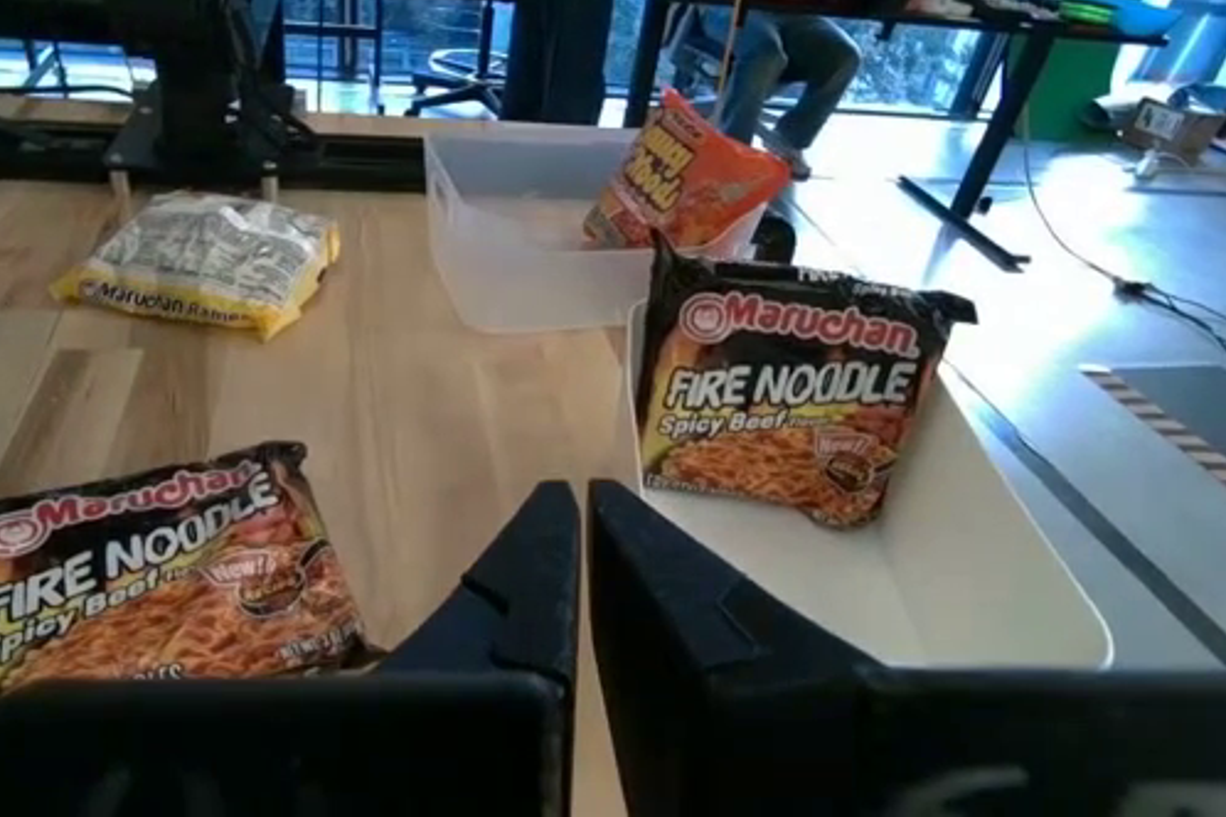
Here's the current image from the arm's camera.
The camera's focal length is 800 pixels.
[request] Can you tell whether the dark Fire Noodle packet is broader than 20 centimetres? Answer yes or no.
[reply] no
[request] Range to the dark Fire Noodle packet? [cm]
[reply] about 35.4 centimetres
